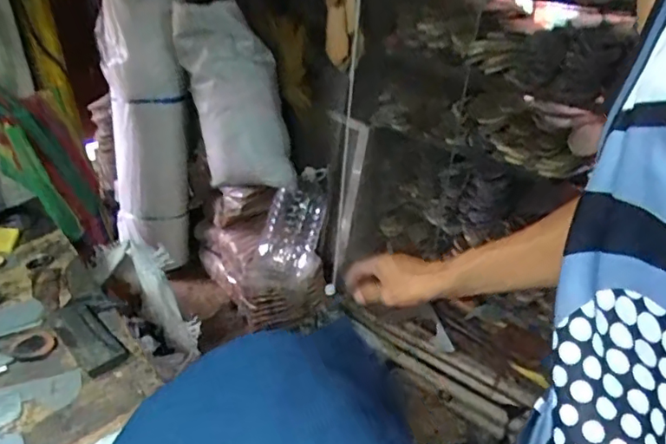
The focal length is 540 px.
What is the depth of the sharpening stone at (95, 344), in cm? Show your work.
Edges: (59, 309), (113, 368)
Physical span ~ 10.9 cm
Span in pixels = sqrt((113 - 59)**2 + (368 - 309)**2) = 80 px
Depth = focal length * physical span / span in pixels = 540 * 10.9 / 80 = 73.6 cm
